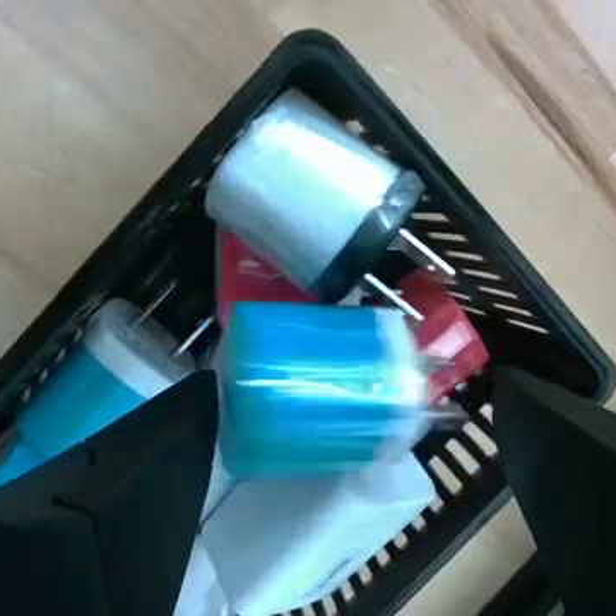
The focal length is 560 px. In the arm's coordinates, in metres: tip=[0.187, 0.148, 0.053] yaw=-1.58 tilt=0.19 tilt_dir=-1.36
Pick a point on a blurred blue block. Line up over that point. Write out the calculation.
Blurred blue block: pixel (315, 385)
Spot straight below the gripper: (369, 399)
Gap right in the picture ≈ -0.011 m
Gap up in the picture ≈ 0.005 m
Picture right, in the arm's axes = (cos(yaw), sin(yaw)) = (cos(-1.58), sin(-1.58)) = (-0.009, -1.000)
Picture up, in the arm's axes = (-sin(yaw), cos(yaw)) = (1.000, -0.009)
Move = gap right × picture right + gap up × picture up = -0.011 × (-0.009, -1.000) + 0.005 × (1.000, -0.009) = (0.005, 0.011) m
New position = tip + move = (0.187, 0.148) + (0.005, 0.011) = (0.192, 0.159) m
Distance to move = √(0.005² + 0.011²) = 0.012 m
Lined up already (within 0.02 m)? 0.012 < 0.02, so yes
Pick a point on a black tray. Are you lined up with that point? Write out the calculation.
Black tray: pixel (550, 351)
Spot straight below the gripper: (369, 399)
Gap right in the picture ≈ 0.054 m
Gap up in the picture ≈ -0.004 m
Picture right, in the arm's axes = (cos(yaw), sin(yaw)) = (cos(-1.58), sin(-1.58)) = (-0.009, -1.000)
Picture up, in the arm's axes = (-sin(yaw), cos(yaw)) = (1.000, -0.009)
Move = gap right × picture right + gap up × picture up = 0.054 × (-0.009, -1.000) + (-0.004) × (1.000, -0.009) = (-0.004, -0.054) m
New position = tip + move = (0.187, 0.148) + (-0.004, -0.054) = (0.183, 0.094) m
Distance to move = √((-0.004)² + (-0.054)²) = 0.054 m
Lined up (within 0.02 m)? 0.054 ≥ 0.02, so no
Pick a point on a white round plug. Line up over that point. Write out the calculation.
White round plug: pixel (305, 189)
Spot straight below the gripper: (369, 399)
Gap right in the picture ≈ -0.011 m
Gap up in the picture ≈ 0.040 m
Picture right, in the arm's axes = (cos(yaw), sin(yaw)) = (cos(-1.58), sin(-1.58)) = (-0.009, -1.000)
Picture up, in the arm's axes = (-sin(yaw), cos(yaw)) = (1.000, -0.009)
Move = gap right × picture right + gap up × picture up = -0.011 × (-0.009, -1.000) + 0.040 × (1.000, -0.009) = (0.040, 0.011) m
New position = tip + move = (0.187, 0.148) + (0.040, 0.011) = (0.227, 0.159) m
Distance to move = √(0.040² + 0.011²) = 0.041 m
Lined up already (within 0.02 m)? 0.041 ≥ 0.02, so no
